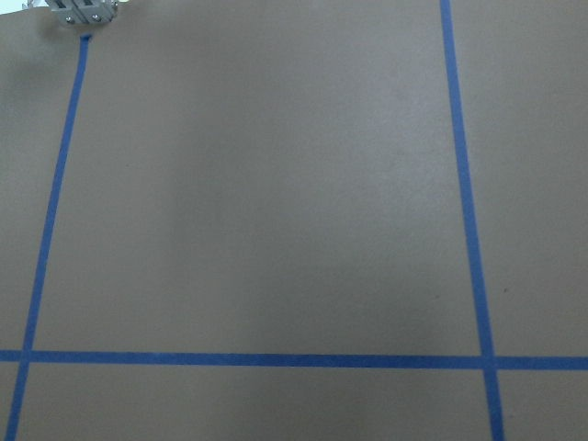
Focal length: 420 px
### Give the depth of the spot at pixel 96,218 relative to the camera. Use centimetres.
41.5cm

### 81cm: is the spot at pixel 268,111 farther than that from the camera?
no

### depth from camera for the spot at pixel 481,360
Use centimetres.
33.1cm

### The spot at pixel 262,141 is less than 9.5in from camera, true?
no

